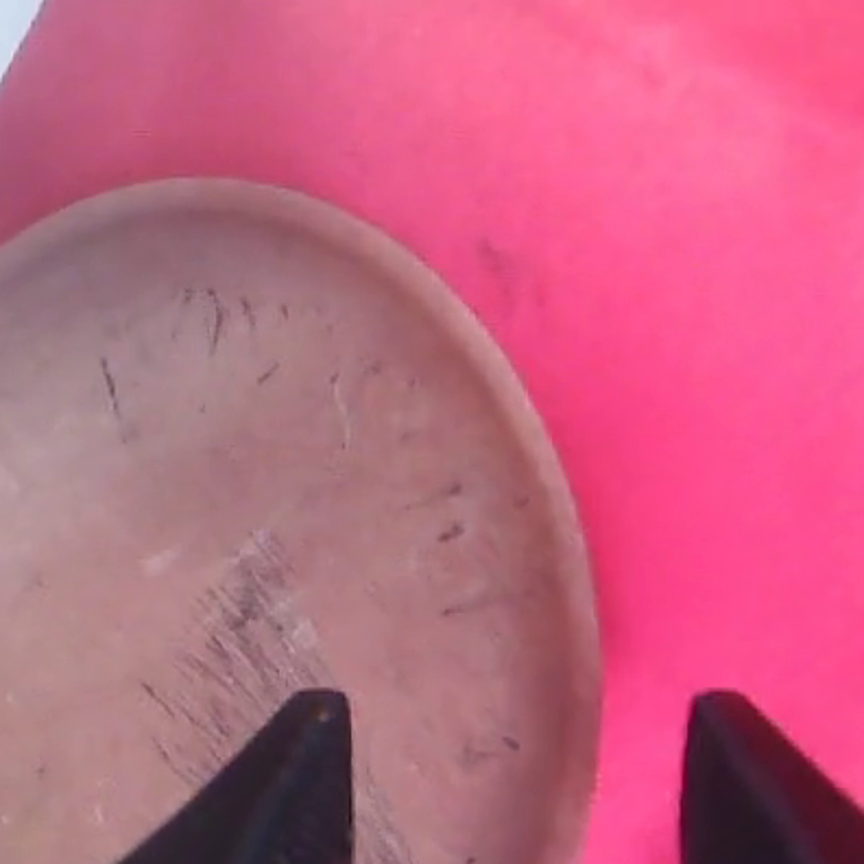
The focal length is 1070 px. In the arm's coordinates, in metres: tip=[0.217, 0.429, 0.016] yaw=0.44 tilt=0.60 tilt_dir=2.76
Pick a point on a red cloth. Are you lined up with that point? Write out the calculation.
Red cloth: at (838, 273)
Going straight down, the gripper lands at: (566, 733)
Error right in the image ~ 0.032 m
Error up in the image ~ 0.059 m
Image right, in the arm's axes = (cos(yaw), sin(yaw)) = (cos(0.44), sin(0.44)) = (0.905, 0.426)
Image up, in the arm's axes = (-sin(yaw), cos(yaw)) = (-0.426, 0.905)
Move = error right * image right + error up * image up = 0.032 * (0.905, 0.426) + 0.059 * (-0.426, 0.905) = (0.004, 0.067) m
Goal = tip + move = (0.217, 0.429) + (0.004, 0.067) = (0.221, 0.496) m
Distance to move = sqrt(0.004**2 + 0.067**2) = 0.067 m
Lined up (within 0.02 m)? 0.067 >= 0.02, so no
